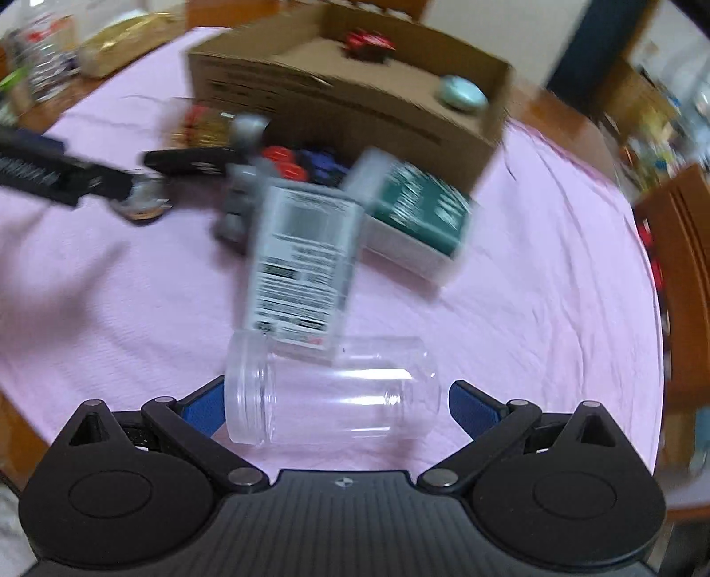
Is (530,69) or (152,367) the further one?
(530,69)

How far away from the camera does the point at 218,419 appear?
12.0cm

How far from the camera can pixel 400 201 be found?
18.1cm

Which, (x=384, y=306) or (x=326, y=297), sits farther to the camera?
(x=384, y=306)

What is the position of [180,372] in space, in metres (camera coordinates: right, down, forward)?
(-0.090, 0.037, 0.162)

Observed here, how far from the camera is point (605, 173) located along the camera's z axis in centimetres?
34.5

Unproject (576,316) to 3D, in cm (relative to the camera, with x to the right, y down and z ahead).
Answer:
(18.4, 1.0, 21.6)

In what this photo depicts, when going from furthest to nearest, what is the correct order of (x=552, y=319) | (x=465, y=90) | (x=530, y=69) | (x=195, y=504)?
(x=530, y=69) > (x=465, y=90) > (x=552, y=319) > (x=195, y=504)

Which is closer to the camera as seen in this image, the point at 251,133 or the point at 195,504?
the point at 195,504

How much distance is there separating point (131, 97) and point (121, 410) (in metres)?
0.34

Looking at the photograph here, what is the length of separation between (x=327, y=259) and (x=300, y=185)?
39mm

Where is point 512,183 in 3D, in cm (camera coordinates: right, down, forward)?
(15.9, -11.4, 27.1)

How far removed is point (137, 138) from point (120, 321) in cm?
18.3

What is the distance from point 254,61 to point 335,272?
16.2 centimetres

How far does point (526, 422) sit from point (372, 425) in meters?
0.08

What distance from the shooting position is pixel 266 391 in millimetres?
128

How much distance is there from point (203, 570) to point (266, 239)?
0.14 m

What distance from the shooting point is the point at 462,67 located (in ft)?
1.01

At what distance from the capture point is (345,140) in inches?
8.23

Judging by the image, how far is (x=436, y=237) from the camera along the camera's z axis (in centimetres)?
17.7

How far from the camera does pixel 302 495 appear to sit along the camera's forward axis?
0.183 feet

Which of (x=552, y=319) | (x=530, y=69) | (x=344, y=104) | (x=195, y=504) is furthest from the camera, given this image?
(x=530, y=69)

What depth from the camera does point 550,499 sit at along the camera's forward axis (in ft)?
0.15
